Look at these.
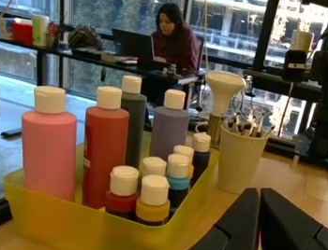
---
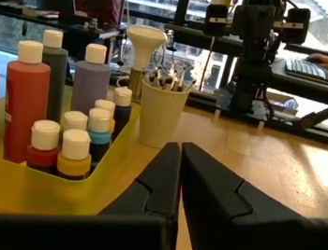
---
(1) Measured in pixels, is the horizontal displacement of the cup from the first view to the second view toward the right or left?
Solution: left
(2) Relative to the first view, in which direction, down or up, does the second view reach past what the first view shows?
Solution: down
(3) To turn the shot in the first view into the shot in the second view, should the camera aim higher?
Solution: no
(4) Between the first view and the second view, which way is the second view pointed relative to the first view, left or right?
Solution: right
